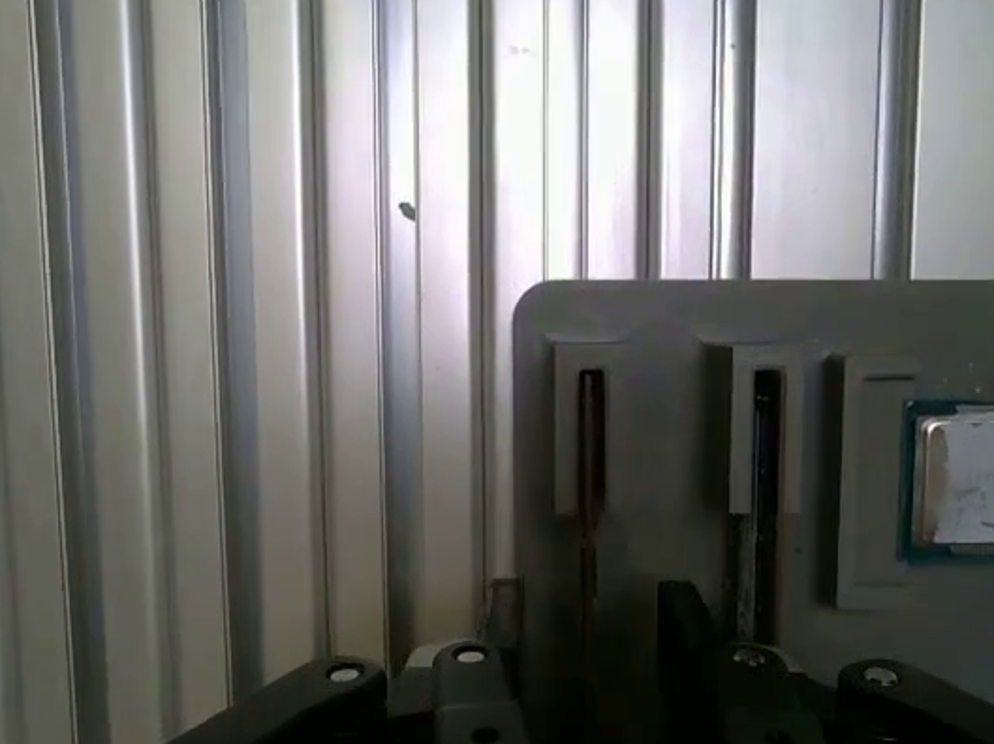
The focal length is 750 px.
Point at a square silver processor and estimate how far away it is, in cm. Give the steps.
Pixel: (985, 459)
Edge pixels: (983, 545), (987, 408)
Apparent size = √((987 − 983)² + (545 − 408)²) = 137 px
Physical size ≈ 3.1 cm
Depth = focal length × physical size ÷ apparent size = 750 × 3.1 ÷ 137 = 17.0 cm
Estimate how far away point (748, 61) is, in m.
0.174
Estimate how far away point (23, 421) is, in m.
0.179
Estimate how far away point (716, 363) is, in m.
0.165
